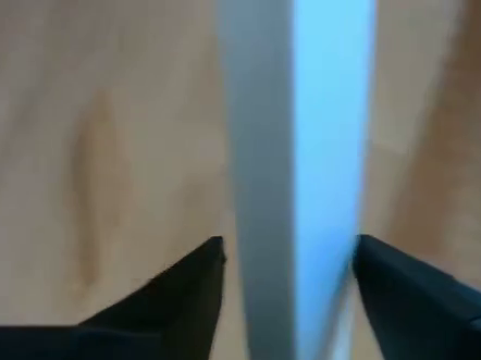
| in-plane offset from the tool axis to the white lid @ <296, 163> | left: 0.5 cm, up: 3.5 cm |
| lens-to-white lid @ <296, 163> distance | 7.6 cm |
